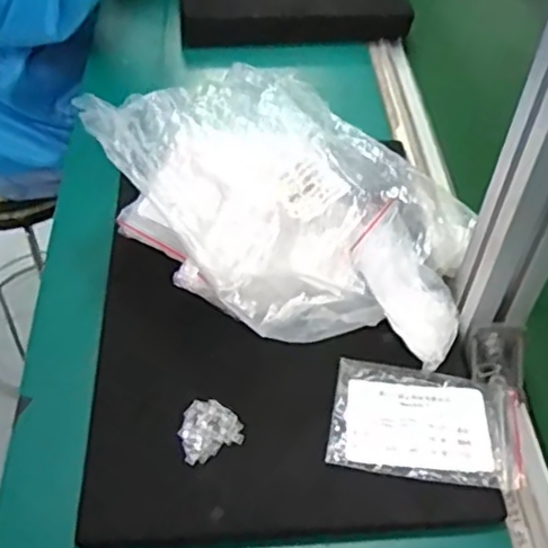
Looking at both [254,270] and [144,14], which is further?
[144,14]

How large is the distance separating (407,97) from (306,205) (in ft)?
0.896

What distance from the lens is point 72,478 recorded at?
1.395 feet

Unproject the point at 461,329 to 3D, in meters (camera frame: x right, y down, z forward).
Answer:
(0.130, 0.039, 0.485)

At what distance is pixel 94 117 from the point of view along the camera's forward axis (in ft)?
1.706

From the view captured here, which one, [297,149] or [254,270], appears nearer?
[254,270]

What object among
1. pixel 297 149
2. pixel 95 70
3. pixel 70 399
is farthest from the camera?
pixel 95 70

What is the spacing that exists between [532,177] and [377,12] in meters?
0.450

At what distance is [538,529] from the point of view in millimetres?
417

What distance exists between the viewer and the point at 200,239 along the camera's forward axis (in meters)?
0.482

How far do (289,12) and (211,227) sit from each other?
14.35 inches

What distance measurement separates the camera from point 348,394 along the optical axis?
1.511 feet

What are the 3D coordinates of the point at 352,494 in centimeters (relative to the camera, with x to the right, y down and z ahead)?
(4.7, 13.1, 42.0)

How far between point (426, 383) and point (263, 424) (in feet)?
0.370

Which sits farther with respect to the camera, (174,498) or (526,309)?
(526,309)

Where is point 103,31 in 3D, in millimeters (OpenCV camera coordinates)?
(-190, -270, 789)

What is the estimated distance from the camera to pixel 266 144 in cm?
53.5

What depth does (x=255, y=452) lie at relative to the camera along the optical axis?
0.433 metres

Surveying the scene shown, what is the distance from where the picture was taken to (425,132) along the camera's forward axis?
68.7 centimetres

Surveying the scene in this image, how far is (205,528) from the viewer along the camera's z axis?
0.404m

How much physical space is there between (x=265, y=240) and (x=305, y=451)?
146mm

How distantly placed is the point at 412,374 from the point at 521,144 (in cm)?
16.9

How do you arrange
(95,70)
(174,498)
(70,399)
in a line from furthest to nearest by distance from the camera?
1. (95,70)
2. (70,399)
3. (174,498)
